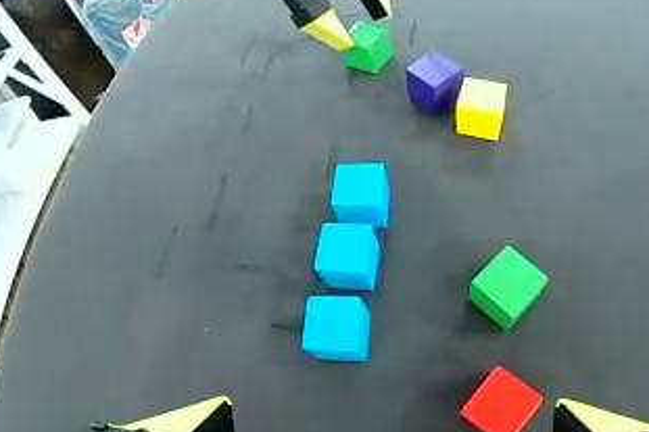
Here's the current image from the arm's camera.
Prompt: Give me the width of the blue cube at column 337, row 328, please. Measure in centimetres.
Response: 3.5 centimetres.

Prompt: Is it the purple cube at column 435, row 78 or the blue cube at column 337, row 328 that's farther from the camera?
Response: The purple cube.

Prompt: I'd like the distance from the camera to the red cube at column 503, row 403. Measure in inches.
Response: 7.9 inches.

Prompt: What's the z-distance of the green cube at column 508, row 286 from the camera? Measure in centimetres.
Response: 22.6 centimetres.

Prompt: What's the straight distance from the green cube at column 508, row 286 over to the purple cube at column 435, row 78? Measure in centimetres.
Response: 16.0 centimetres.

